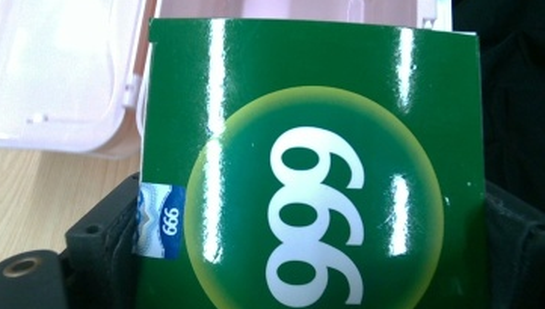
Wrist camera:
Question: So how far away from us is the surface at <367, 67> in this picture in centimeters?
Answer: 7.6 cm.

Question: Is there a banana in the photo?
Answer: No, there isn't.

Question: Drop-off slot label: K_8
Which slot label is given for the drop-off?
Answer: K_8

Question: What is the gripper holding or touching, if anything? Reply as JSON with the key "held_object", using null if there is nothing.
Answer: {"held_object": "green box"}

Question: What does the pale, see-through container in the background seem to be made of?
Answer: It seems to be made of plastic.

